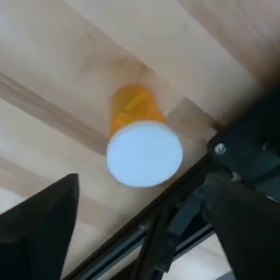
Operator: 500 millimeters: is the surface at (256, 187) farther than that from the camera?
1. Yes
2. No
Robot: 2.
Operator: 100 millimeters: is the surface at (250, 91) farther than that from the camera?
1. No
2. Yes
Robot: 2.
Operator: 260 millimeters: is the orange bottle near (139, 133) farther than that from the camera?
1. Yes
2. No
Robot: 2.
